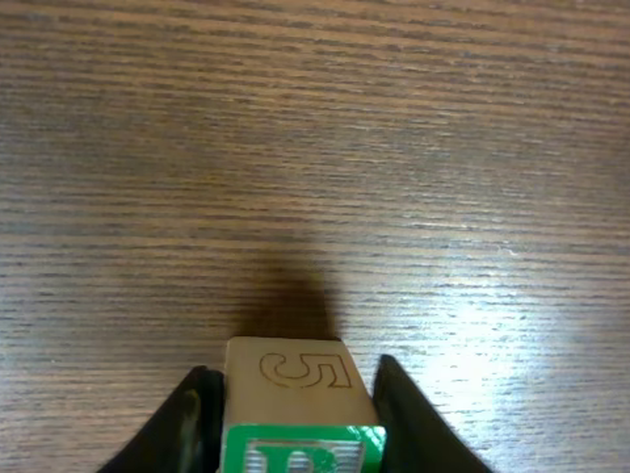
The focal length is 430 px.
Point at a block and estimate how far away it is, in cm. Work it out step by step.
Location: (301, 419)
Opposite edges: (226, 405), (372, 405)
Size in pixels = 372 - 226 = 146 px
True size ≈ 2.9 cm
Distance = focal length * true size / size in pixels = 430 * 2.9 / 146 = 8.5 cm
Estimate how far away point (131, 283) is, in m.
0.101
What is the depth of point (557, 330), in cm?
11.8
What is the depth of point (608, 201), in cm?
10.9
